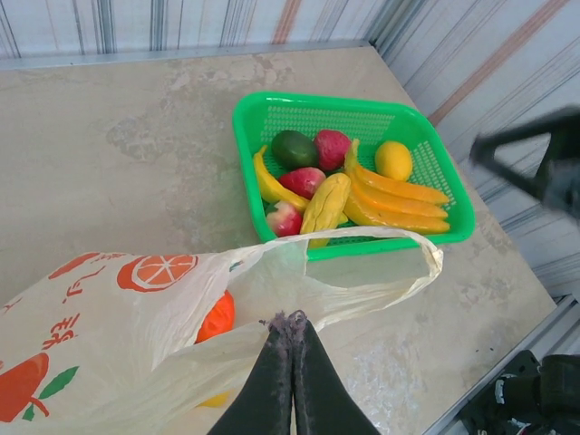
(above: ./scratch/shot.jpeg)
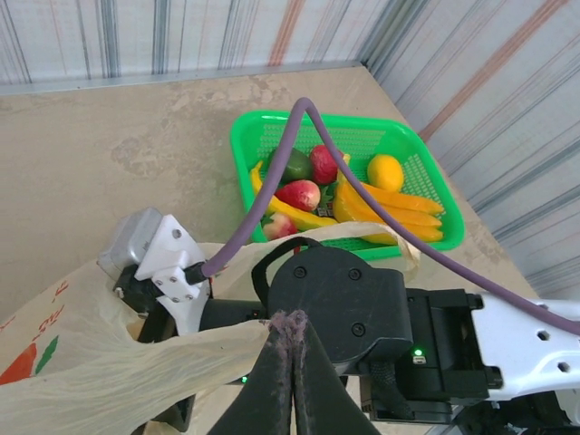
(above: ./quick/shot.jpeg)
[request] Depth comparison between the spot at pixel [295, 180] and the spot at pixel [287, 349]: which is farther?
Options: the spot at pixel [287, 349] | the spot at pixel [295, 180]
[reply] the spot at pixel [295, 180]
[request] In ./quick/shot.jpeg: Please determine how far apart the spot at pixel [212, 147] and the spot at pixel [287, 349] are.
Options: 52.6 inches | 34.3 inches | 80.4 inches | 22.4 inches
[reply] 22.4 inches
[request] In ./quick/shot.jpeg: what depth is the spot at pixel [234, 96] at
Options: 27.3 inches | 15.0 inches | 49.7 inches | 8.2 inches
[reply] 27.3 inches
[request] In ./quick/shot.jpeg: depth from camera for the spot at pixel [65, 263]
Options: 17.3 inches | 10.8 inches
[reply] 17.3 inches
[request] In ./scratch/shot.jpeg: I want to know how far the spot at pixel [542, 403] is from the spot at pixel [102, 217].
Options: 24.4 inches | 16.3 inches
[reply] 24.4 inches
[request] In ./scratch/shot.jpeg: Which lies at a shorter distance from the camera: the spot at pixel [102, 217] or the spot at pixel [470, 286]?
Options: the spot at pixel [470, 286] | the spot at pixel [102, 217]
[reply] the spot at pixel [102, 217]
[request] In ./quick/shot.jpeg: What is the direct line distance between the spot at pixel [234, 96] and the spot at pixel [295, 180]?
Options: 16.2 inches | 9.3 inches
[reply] 9.3 inches
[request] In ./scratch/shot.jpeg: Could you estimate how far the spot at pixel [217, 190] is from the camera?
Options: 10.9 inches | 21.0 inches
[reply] 21.0 inches
